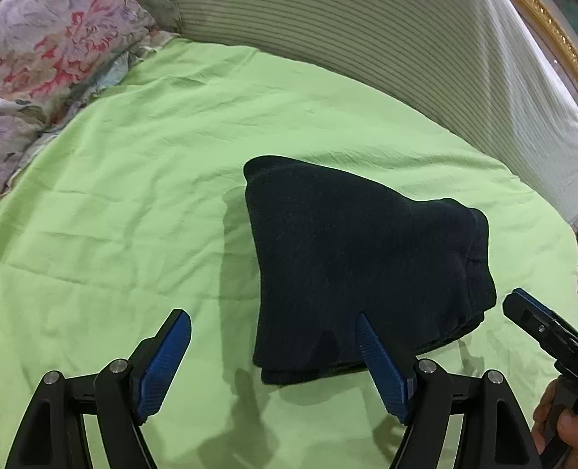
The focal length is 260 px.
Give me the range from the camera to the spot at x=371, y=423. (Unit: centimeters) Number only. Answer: 19.3
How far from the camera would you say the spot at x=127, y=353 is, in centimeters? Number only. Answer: 16.8
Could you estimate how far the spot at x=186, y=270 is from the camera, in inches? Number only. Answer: 8.5
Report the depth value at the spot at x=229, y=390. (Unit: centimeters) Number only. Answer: 18.0
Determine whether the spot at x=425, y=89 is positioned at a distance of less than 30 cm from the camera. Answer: no
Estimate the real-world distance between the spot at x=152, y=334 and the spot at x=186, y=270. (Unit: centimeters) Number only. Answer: 6.5
